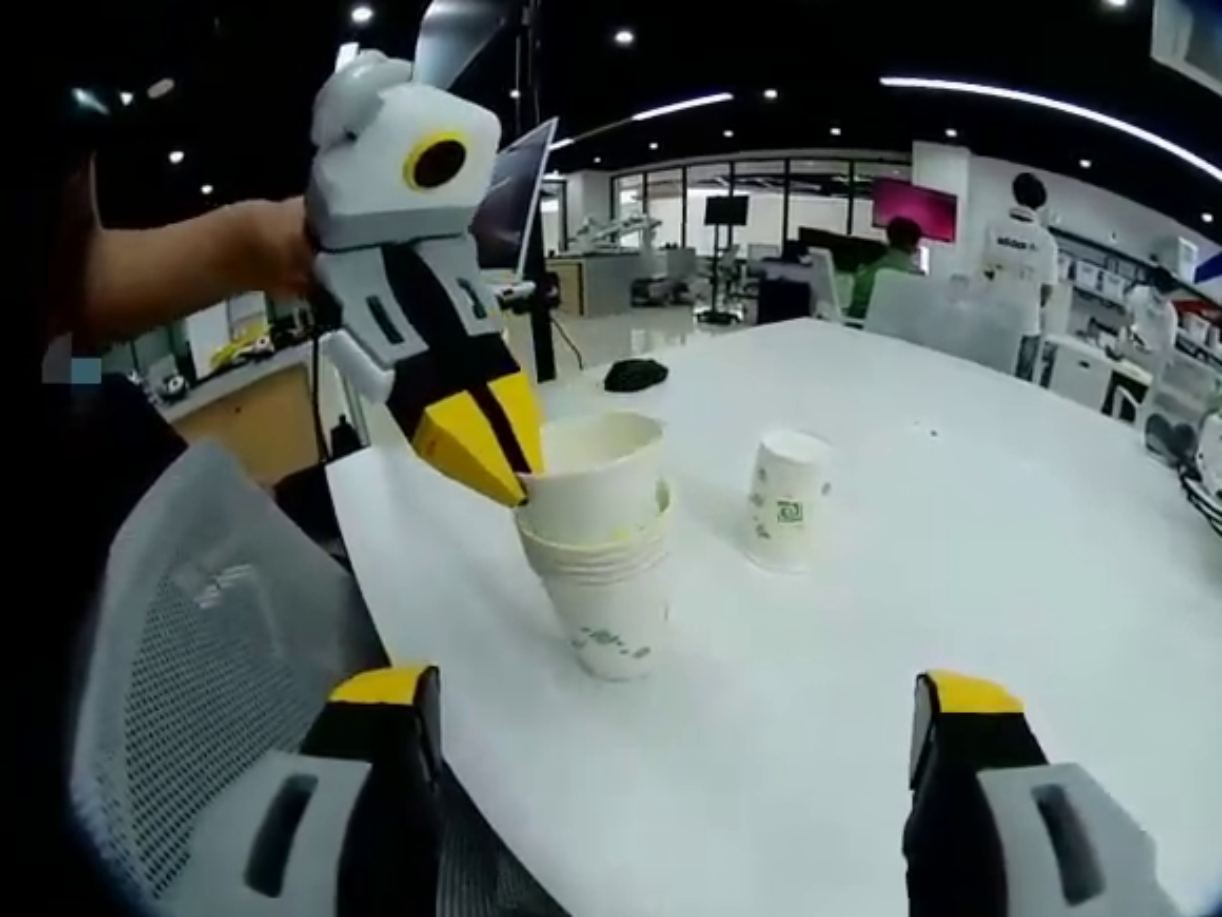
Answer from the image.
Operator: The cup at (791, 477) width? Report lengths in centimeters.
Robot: About 4.9 centimeters across.
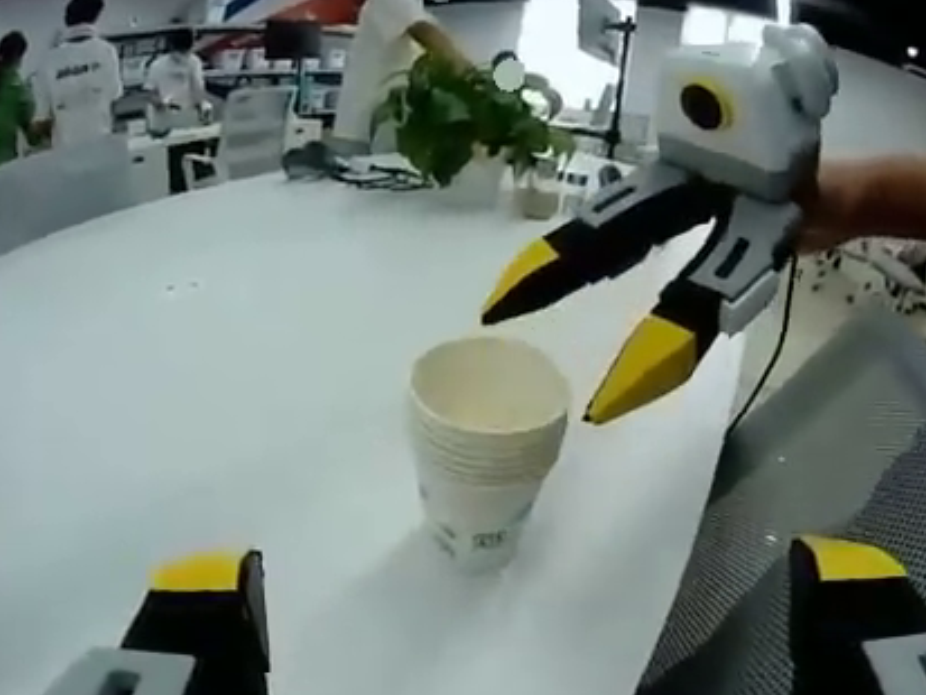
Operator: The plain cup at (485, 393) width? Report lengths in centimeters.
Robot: About 6.2 centimeters across.
